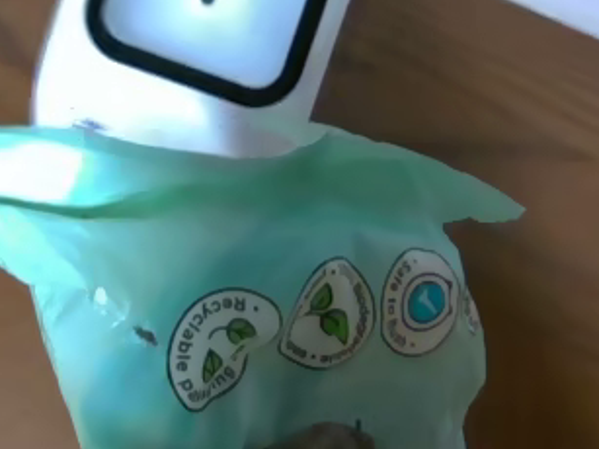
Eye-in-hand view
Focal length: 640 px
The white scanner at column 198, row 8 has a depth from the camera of 200mm.
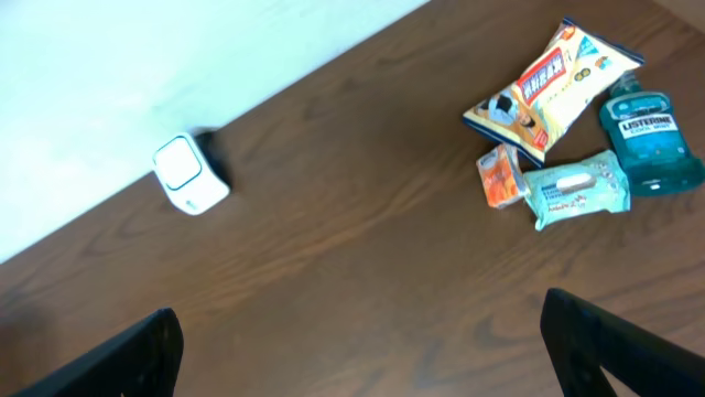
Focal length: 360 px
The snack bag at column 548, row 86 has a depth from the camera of 501mm.
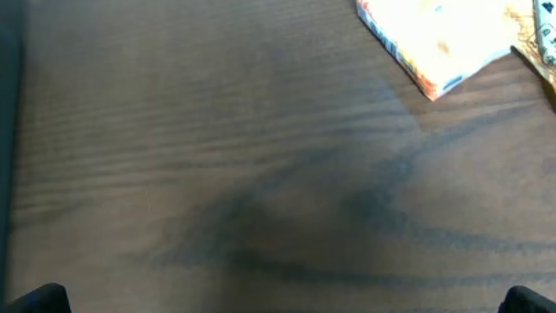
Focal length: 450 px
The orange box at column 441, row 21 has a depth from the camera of 229mm.
